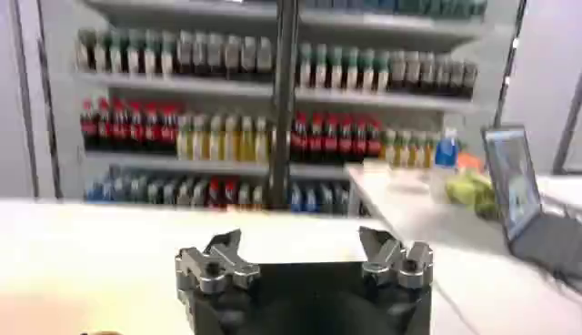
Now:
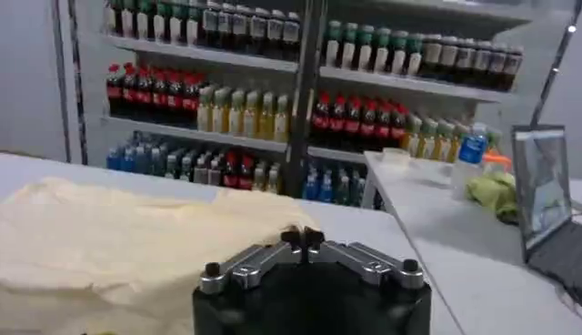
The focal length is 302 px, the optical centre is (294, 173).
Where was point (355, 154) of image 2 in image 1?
[335, 170]
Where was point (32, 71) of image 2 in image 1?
out of view
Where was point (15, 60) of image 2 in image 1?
out of view
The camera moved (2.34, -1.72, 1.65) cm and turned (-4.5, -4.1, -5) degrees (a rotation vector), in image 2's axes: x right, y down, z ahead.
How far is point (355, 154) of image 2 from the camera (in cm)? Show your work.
In image 1: (335, 170)
Lens distortion: small
With the camera's turn undone = (335, 170) rotated by (4.5, 4.1, 5) degrees = (359, 151)
Shift in x = 359 - 355 = 4 px, too small to triangulate
Depth by eye ~ 136.7 cm
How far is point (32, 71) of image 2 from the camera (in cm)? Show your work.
In image 1: out of view, so can't triangulate
Depth by eye ~ 197.4 cm
